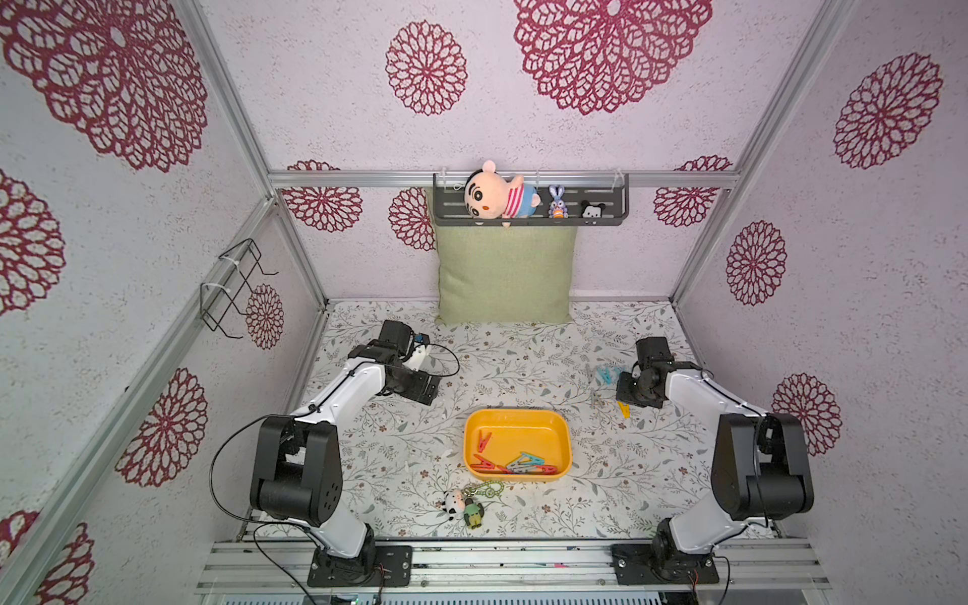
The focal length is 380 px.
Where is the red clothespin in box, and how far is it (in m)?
(482, 442), 0.919 m
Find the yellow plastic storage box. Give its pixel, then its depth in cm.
(546, 433), 93.5 cm
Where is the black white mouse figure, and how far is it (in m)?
(588, 210), 0.936 m
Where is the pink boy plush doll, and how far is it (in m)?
(488, 195), 0.857 m
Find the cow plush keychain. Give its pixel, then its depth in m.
(452, 502), 0.815 m
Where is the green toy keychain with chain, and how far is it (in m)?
(474, 510), 0.812 m
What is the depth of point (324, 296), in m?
1.259
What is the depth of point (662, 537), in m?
0.680
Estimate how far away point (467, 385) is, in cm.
104.1
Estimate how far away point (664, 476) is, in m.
0.877
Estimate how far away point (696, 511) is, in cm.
59.7
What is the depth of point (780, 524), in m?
0.858
